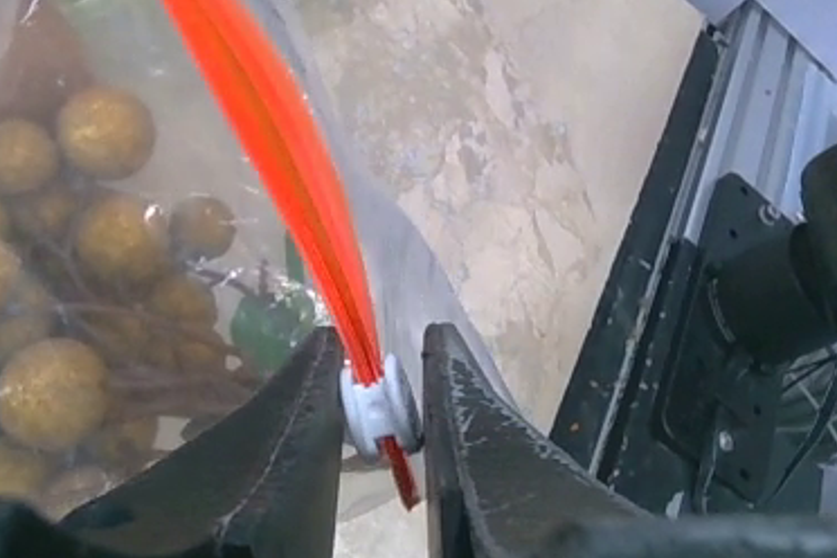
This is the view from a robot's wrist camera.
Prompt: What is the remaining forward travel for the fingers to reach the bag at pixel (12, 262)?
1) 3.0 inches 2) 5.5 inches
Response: 1) 3.0 inches

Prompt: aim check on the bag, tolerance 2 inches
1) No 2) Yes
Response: 1) No

